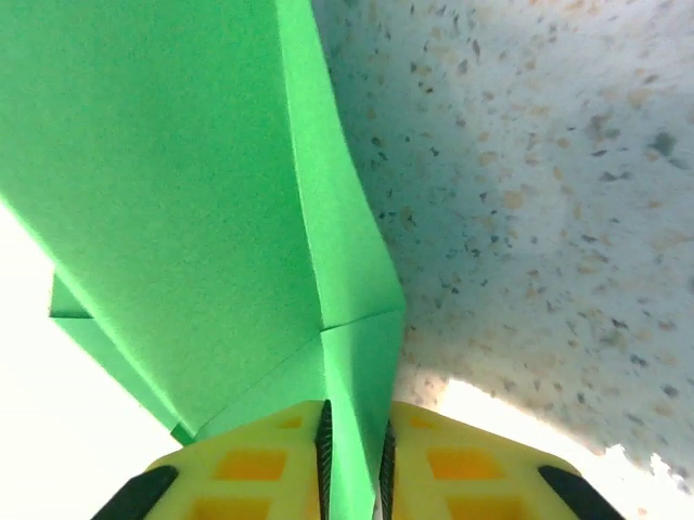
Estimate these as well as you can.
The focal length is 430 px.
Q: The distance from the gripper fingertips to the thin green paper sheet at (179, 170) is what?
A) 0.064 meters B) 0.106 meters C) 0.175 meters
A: A
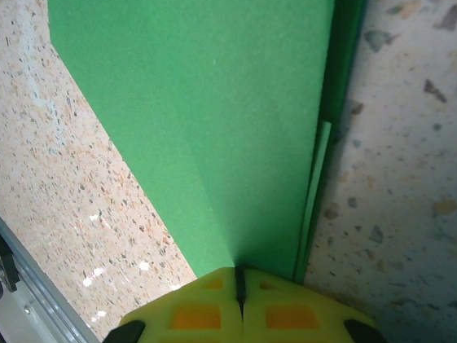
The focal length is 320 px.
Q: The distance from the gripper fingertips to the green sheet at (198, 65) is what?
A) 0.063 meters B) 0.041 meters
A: A
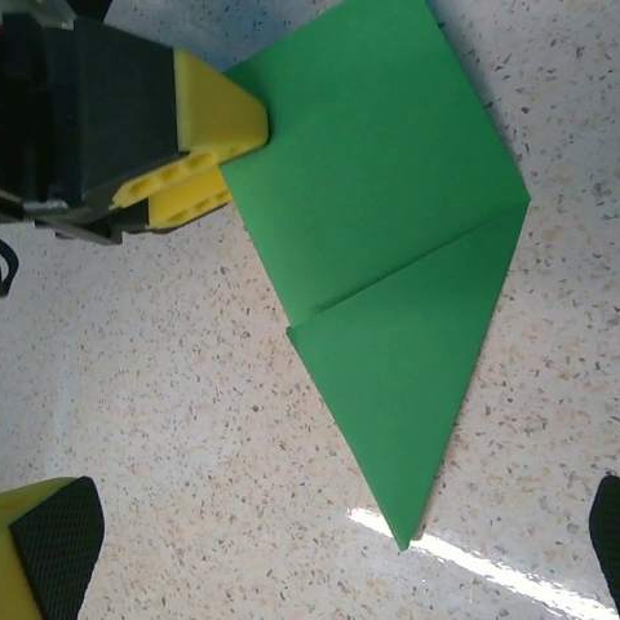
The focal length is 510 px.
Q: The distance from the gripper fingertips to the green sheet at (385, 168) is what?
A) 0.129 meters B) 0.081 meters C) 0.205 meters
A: A
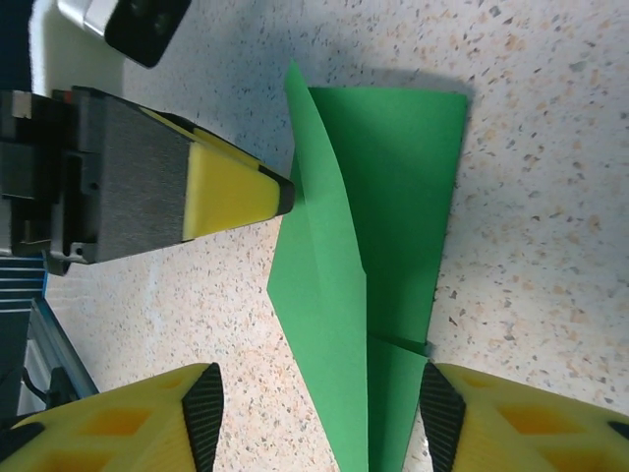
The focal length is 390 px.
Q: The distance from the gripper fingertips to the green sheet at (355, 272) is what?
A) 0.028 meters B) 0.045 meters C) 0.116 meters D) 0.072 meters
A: D
